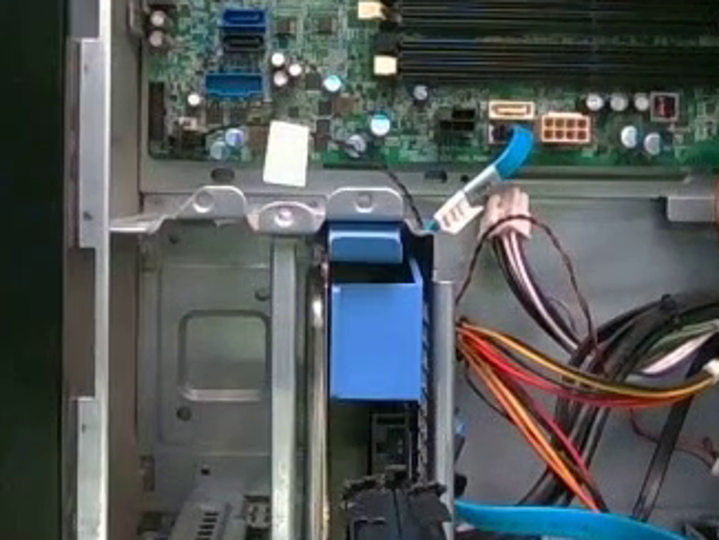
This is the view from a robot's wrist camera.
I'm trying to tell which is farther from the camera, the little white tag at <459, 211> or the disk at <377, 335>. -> The little white tag
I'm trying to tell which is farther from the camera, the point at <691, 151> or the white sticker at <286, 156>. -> The point at <691, 151>
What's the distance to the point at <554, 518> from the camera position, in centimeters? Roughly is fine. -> 26 cm
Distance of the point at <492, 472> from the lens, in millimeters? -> 366 mm
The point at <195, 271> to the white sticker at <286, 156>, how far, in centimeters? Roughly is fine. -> 9 cm
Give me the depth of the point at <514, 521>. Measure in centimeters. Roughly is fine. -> 26 cm
